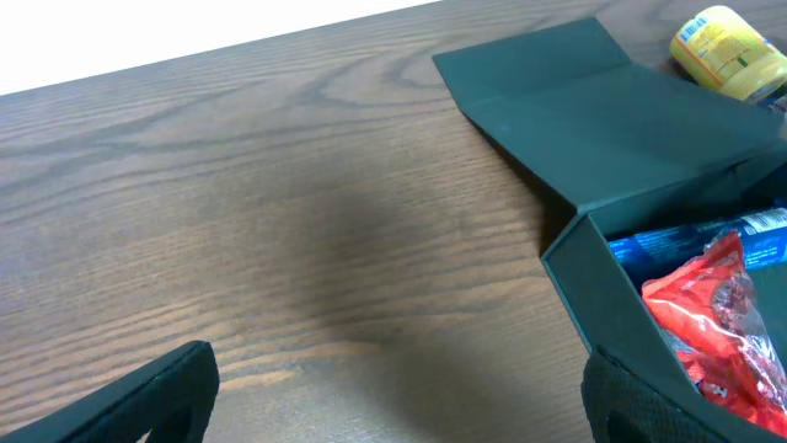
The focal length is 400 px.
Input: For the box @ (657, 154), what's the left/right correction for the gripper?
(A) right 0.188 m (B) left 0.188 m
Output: A
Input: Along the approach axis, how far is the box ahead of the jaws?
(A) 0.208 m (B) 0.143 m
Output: A
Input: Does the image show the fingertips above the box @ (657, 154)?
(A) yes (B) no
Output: B
